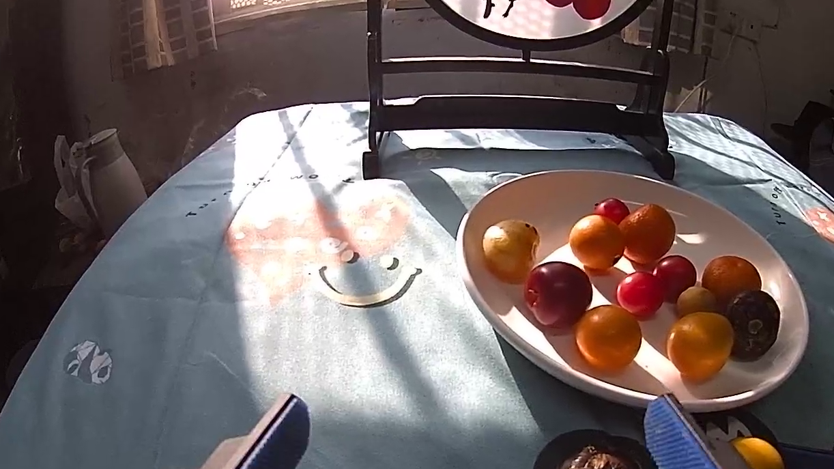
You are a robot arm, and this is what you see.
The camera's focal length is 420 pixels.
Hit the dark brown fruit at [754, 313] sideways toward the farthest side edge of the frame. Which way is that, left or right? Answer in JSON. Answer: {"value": "left"}
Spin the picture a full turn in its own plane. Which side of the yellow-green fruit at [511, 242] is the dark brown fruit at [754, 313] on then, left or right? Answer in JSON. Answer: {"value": "right"}
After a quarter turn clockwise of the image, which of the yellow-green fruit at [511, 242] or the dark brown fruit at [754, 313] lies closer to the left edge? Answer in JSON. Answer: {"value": "the dark brown fruit"}
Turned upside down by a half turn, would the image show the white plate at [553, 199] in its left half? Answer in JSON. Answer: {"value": "yes"}
